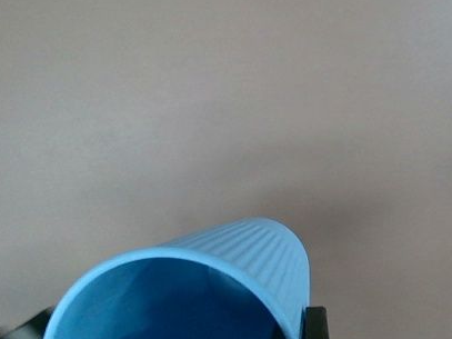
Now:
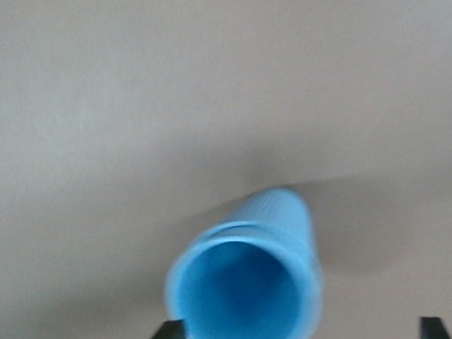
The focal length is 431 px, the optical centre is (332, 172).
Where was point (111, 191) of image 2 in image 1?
[86, 235]
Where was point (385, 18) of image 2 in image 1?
[267, 127]
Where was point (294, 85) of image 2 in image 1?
[207, 169]
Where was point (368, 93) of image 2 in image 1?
[257, 177]
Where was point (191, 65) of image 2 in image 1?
[139, 153]
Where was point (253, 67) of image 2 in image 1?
[180, 156]
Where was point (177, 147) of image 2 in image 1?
[130, 207]
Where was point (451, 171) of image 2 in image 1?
[318, 233]
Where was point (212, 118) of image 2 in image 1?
[153, 189]
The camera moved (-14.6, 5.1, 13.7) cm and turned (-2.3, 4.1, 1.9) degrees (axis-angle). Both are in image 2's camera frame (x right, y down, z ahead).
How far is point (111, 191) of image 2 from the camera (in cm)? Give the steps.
Same point in image 1: (86, 235)
Lens distortion: small
With the camera's turn undone = (86, 235) rotated by (2.3, -4.1, -1.9) degrees = (47, 229)
Parallax in x = 47 - 111 = -64 px
Pixels from centre = 47 - 332 = -285 px
Depth = (focal length × move right - pixels from centre × move ahead) / parallax = (431 × (-14.6) - (-285) × 13.7) / (-64) = (-6292.6 - (-3904.5)) / (-64) = -2388.1 / (-64) = 37.3 cm
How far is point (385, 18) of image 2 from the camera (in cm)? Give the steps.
Same point in image 1: (267, 127)
Lens distortion: small
With the camera's turn undone = (267, 127) rotated by (2.3, -4.1, -1.9) degrees = (233, 111)
Parallax in x = 233 - 385 = -152 px
Pixels from centre = 233 - 332 = -99 px
Depth = (focal length × move right - pixels from centre × move ahead) / parallax = (431 × (-14.6) - (-99) × 13.7) / (-152) = (-6292.6 - (-1356.3)) / (-152) = -4936.3 / (-152) = 32.5 cm
